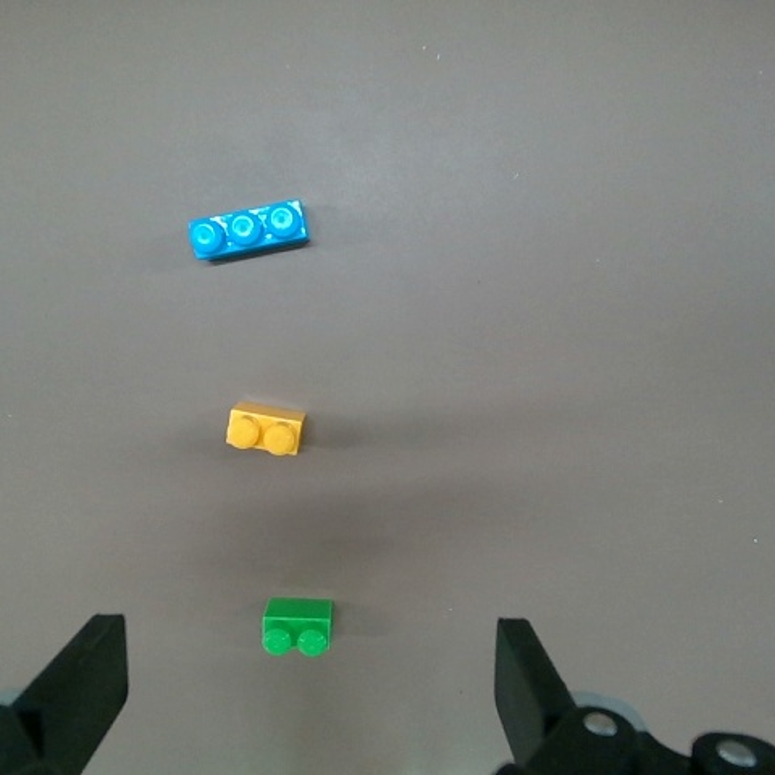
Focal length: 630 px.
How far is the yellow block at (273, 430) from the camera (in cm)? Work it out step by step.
True size ≈ 6.0 cm
Edge pixels: (230, 422), (298, 435)
Apparent size = √((298 - 230)² + (435 - 422)²) = 69 px
Distance from the camera = focal length × true size / apparent size = 630 × 6.0 / 69 = 54.8 cm
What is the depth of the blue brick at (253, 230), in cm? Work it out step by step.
True size ≈ 9.6 cm
Edge pixels: (190, 243), (306, 220)
Apparent size = √((306 - 190)² + (243 - 220)²) = 118 px
Distance from the camera = focal length × true size / apparent size = 630 × 9.6 / 118 = 51.3 cm
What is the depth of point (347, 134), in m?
0.536
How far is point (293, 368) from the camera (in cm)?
57.4
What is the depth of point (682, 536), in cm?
60.4
